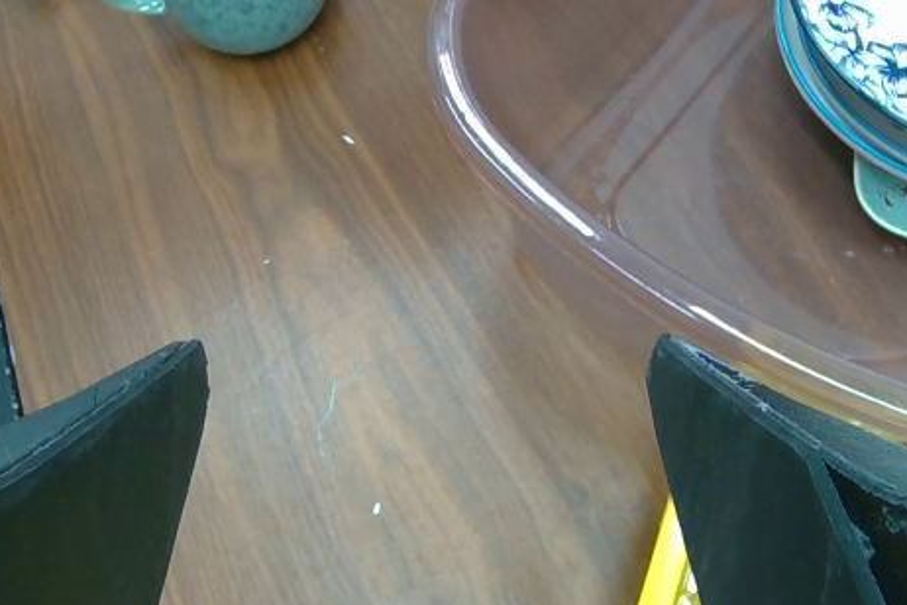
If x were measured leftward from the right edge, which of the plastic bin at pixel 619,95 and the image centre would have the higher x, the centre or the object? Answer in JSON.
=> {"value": "the centre"}
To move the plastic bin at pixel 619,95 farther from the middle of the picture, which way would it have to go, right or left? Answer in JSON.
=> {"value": "right"}
